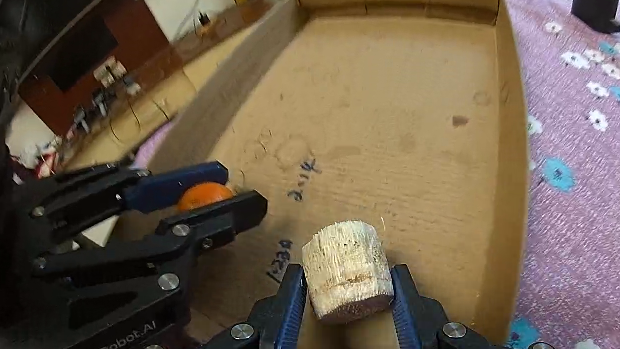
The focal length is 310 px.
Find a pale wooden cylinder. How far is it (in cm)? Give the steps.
Pixel: (344, 261)
Edges: (307, 284), (386, 258)
Span in pixels = √((386 − 307)² + (284 − 258)²) = 83 px
True span ≈ 3.0 cm
Depth = focal length × true span / span in pixels = 310 × 3.0 / 83 = 11.2 cm
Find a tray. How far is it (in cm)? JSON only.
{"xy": [377, 104], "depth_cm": 19.8}
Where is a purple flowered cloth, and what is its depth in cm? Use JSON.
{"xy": [576, 304], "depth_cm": 11.5}
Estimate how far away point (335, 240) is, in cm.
10.9
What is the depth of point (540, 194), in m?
0.152
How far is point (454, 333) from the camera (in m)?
0.075
